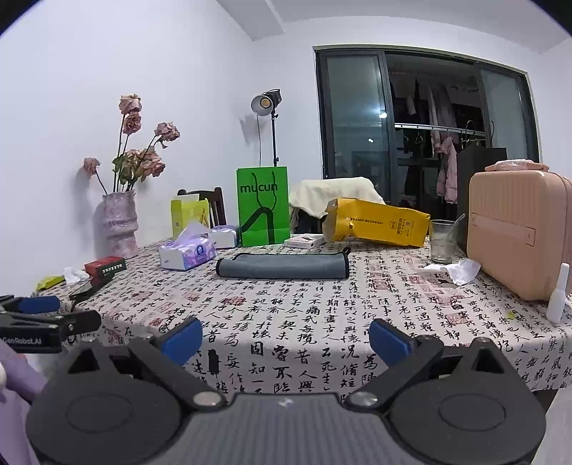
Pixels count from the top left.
The depth at the towel seen at (282, 265) is 58 cm.
Between the spot at (228, 117) and the spot at (470, 288), the one closer to the camera is the spot at (470, 288).
Looking at the spot at (386, 384) and the spot at (443, 201), the one further back is the spot at (443, 201).
The range from the camera to the spot at (447, 185) is 247 cm.
Relative to the camera, the spot at (317, 336) sits at a depth of 34 cm.
